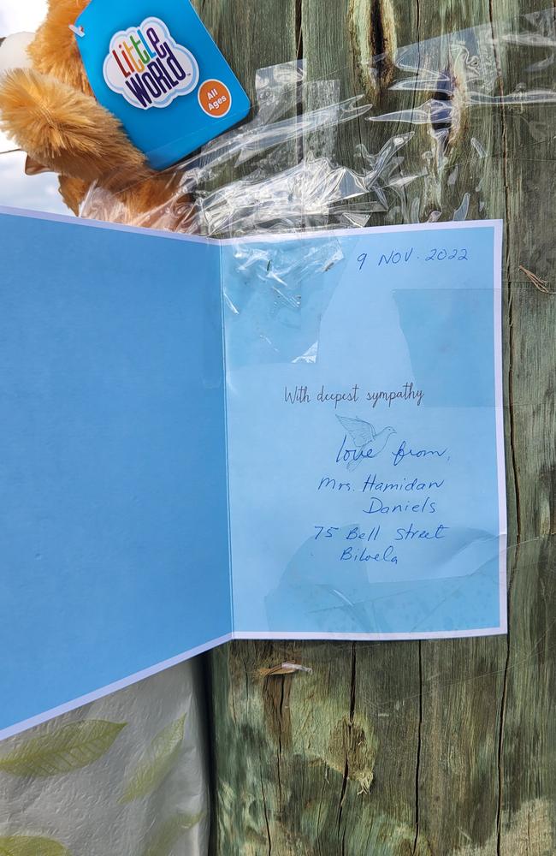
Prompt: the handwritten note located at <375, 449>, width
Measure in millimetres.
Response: 120 millimetres

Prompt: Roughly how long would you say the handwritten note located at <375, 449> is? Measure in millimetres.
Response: 179 millimetres

